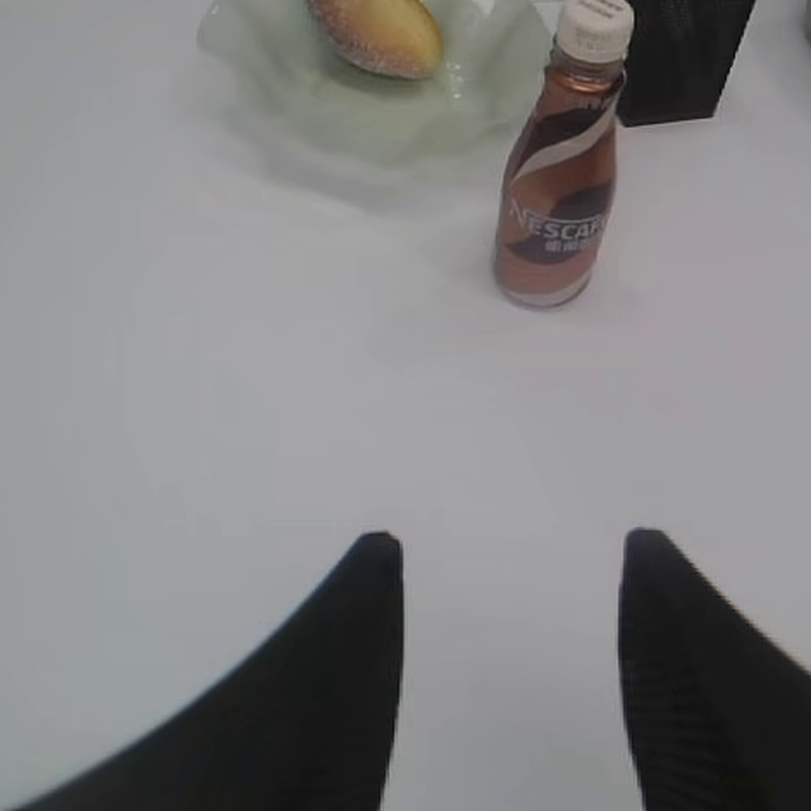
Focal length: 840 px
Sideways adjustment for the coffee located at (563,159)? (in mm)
right: 27
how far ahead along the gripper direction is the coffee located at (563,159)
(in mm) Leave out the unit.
312
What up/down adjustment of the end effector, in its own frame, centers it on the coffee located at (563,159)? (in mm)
up: 21
